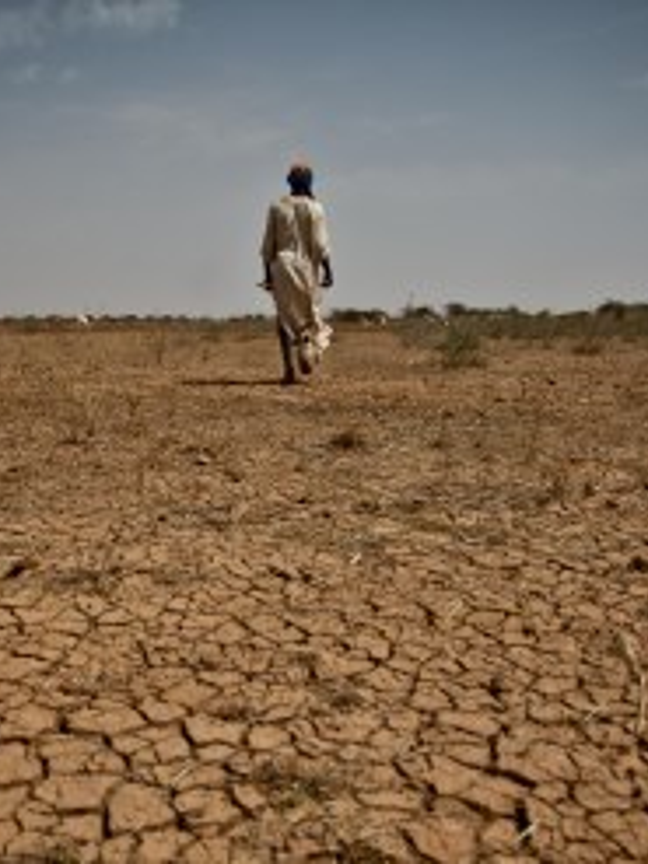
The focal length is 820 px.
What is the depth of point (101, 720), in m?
2.020
